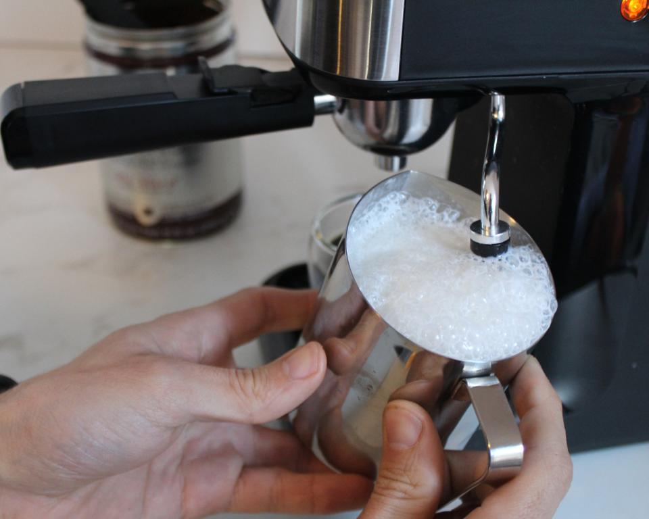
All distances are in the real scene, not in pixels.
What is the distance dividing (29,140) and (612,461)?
36 centimetres

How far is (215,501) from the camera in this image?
428mm

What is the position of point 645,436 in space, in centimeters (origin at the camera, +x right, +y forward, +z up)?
(19, 45, -10)

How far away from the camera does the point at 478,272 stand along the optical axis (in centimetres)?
32

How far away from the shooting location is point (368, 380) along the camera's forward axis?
338 millimetres

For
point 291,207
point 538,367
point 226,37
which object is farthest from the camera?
point 291,207

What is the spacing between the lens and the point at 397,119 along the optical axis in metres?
0.37

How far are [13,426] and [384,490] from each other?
177 mm

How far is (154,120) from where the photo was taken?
1.21ft

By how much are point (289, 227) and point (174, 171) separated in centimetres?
12

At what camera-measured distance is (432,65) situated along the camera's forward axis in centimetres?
29

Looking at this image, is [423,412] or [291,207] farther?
[291,207]

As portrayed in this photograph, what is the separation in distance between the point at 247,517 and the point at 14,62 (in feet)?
1.94

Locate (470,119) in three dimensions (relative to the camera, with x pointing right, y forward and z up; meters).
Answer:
(0.09, 0.47, 0.08)

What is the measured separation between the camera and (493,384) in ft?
1.02

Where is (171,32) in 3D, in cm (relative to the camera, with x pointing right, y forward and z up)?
(-10, 50, 15)

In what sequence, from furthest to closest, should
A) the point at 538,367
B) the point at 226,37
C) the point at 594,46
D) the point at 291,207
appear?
the point at 291,207
the point at 226,37
the point at 538,367
the point at 594,46

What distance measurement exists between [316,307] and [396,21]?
5.7 inches

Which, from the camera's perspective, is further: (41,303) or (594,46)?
(41,303)

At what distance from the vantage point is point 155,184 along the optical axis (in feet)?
1.80

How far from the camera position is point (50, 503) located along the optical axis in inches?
15.8

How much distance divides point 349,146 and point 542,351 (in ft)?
1.23

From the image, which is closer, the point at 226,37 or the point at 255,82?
the point at 255,82
